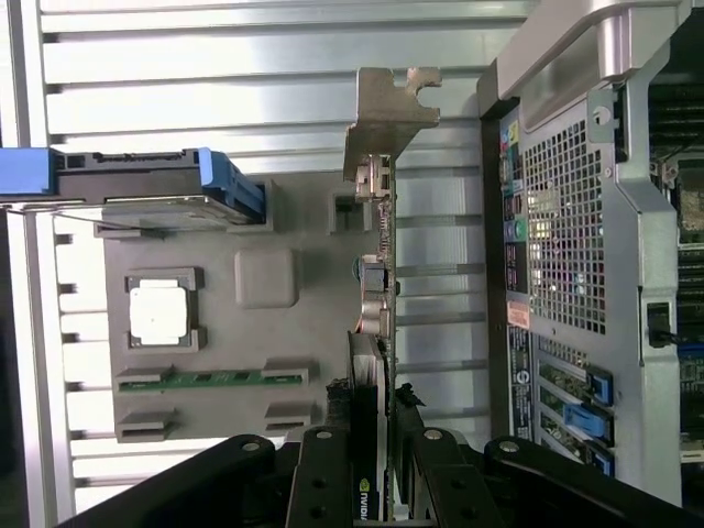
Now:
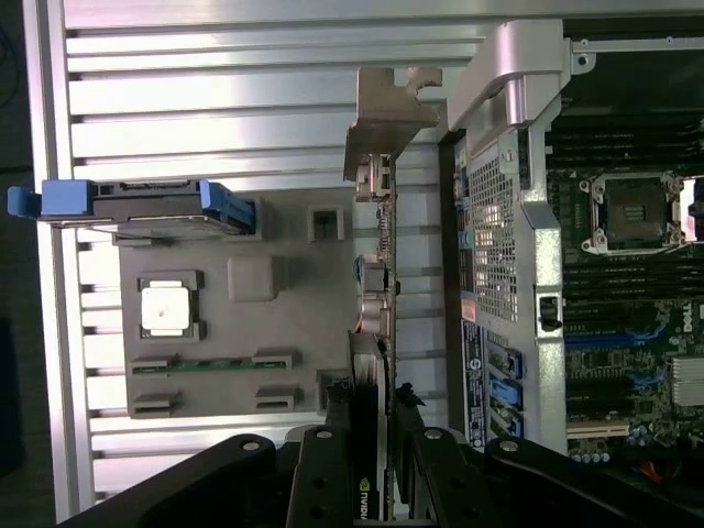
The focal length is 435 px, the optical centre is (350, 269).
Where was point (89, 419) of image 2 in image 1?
[70, 441]
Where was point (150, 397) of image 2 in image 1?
[140, 417]
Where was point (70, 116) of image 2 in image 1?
[46, 84]
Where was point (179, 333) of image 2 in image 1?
[175, 342]
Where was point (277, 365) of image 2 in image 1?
[291, 380]
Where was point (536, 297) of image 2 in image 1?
[642, 303]
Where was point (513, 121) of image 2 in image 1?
[608, 73]
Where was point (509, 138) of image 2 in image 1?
[602, 94]
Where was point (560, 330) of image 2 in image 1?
[673, 346]
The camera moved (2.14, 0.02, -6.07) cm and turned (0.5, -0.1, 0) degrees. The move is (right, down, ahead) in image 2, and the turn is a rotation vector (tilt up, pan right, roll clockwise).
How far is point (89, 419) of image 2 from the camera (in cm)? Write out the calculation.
Match in image 1: (70, 441)
Lens distortion: small
With the camera's turn undone = (70, 441) rotated by (-0.5, 0.1, 0) degrees = (70, 445)
Disparity in y = 445 - 419 = 26 px
Pixels from centre = 445 - 269 = 176 px
Depth = (focal length * move down - pixels from centre * move ahead) / disparity = (435 * 0.02 - 176 * (-6.07)) / 26 = (8.7 - (-1068.32)) / 26 = 1077.02 / 26 = 41.4 cm
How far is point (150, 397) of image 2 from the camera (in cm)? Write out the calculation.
Match in image 1: (140, 417)
Lens distortion: small
With the camera's turn undone = (140, 417) rotated by (-0.5, 0.1, 0) degrees = (140, 421)
Disparity in y = 421 - 397 = 24 px
Pixels from centre = 421 - 269 = 152 px
Depth = (focal length * move down - pixels from centre * move ahead) / disparity = (435 * 0.02 - 152 * (-6.07)) / 24 = (8.7 - (-922.64)) / 24 = 931.34 / 24 = 38.8 cm
